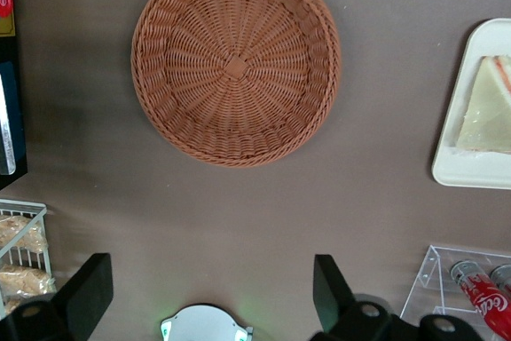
end effector lateral offset to the basket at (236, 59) (meters; positive means right) = 0.007
forward gap from the fingertips along the gripper's axis to the basket (meters) = 0.378
Image-frame vertical shift to point the fingers at the basket = up
